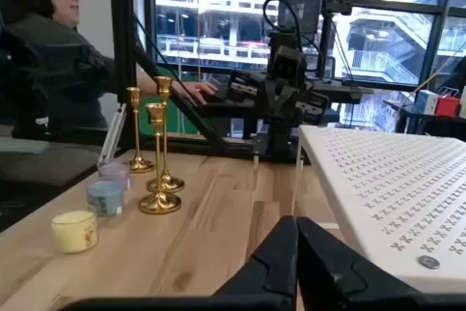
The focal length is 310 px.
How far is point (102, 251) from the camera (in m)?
0.38
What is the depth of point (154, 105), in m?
0.45
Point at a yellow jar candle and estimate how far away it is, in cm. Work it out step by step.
Position in the image: (74, 225)
Edges: (72, 211), (78, 251)
Size in pixels = sqrt((78 - 72)^2 + (251 - 211)^2) = 40 px
Physical size: about 5.0 cm
Depth = focal length * physical size / size in pixels = 310 * 5.0 / 40 = 38.8 cm
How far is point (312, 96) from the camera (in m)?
0.57
